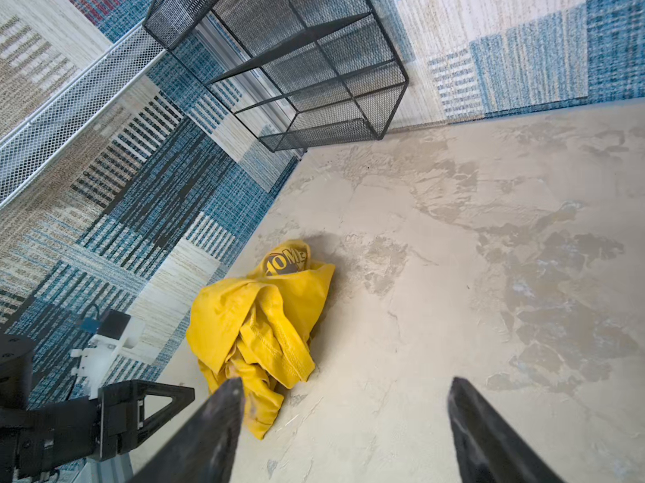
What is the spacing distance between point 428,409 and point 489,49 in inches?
16.98

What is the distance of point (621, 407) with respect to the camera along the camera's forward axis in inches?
7.84

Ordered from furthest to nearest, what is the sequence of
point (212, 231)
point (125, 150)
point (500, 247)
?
point (212, 231) > point (125, 150) > point (500, 247)

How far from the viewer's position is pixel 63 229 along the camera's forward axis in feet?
1.869

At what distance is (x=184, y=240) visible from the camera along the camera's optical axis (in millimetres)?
698

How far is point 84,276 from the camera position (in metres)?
0.600

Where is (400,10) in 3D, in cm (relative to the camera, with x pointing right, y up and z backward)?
(11.4, 31.3, -40.4)

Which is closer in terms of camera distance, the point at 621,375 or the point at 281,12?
the point at 621,375

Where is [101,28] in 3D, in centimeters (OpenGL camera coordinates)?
(-40.2, 36.7, -55.6)

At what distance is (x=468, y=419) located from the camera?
3.04 inches

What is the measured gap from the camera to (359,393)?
0.336 m

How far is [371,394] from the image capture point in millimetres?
326

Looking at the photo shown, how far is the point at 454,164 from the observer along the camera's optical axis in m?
0.421

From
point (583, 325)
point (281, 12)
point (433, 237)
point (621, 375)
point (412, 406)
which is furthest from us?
point (281, 12)

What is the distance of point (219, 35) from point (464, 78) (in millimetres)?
518

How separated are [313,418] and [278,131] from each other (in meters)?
0.666

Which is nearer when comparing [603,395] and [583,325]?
[603,395]

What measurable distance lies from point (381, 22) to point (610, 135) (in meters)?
0.317

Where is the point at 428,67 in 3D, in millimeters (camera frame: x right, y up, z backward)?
(172, 263, -449)

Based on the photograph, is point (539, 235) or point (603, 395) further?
point (539, 235)

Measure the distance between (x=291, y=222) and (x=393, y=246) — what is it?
0.904ft

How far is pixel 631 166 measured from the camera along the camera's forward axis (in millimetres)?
270

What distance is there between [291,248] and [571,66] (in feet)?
1.406
